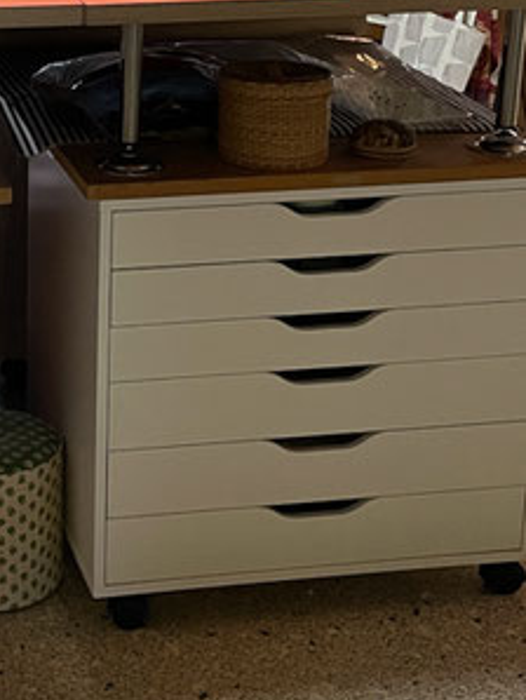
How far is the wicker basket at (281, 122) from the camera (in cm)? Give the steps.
Opposite edges: (217, 116), (331, 116)
Actual size ≈ 15.4 cm
Size in pixels = 331 − 217 = 114 px
Focal length ≈ 1630 px
Distance from the camera = focal length × actual size ÷ size in pixels = 1630 × 15.4 ÷ 114 = 220.2 cm
